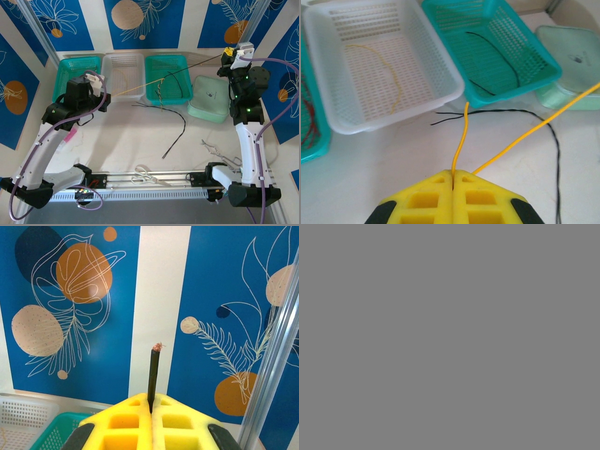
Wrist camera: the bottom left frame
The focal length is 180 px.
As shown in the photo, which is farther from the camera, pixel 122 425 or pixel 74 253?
pixel 74 253

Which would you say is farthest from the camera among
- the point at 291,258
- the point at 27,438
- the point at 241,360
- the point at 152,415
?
the point at 27,438

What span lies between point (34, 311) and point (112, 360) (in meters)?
0.281

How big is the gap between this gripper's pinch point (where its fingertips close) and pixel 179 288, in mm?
431

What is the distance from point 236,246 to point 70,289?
44.9cm

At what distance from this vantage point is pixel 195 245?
0.450 m

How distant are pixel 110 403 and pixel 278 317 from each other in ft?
1.862

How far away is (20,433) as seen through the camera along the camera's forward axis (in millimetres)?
616

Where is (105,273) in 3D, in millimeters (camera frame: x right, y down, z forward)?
(-117, -175, 495)

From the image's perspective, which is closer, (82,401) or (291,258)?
(291,258)

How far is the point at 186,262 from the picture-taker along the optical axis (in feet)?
1.520

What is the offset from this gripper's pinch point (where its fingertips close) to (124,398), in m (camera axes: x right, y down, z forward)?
(-0.080, 0.168, 0.516)

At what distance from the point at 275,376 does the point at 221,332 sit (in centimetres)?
18.8

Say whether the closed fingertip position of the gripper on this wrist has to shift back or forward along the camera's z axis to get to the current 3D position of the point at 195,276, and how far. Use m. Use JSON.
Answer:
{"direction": "forward", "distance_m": 0.377}

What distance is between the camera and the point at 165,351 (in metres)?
0.543

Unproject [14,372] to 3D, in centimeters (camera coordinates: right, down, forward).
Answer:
(-46.3, 11.9, 62.9)

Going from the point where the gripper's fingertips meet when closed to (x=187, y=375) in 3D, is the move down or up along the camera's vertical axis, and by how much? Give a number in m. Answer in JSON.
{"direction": "down", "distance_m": 0.081}

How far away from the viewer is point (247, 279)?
45.9cm

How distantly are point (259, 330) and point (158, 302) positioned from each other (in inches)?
11.15

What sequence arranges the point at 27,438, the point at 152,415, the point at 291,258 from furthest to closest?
the point at 27,438 > the point at 291,258 > the point at 152,415

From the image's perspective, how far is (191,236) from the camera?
0.445 m

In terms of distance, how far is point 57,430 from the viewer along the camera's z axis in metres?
0.562

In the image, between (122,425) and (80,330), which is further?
(80,330)

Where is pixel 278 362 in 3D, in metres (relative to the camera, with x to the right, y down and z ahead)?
(0.345, 0.065, 0.482)

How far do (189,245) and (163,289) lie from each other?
0.124 m

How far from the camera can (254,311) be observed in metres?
0.480

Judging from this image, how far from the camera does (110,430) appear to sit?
6.1cm
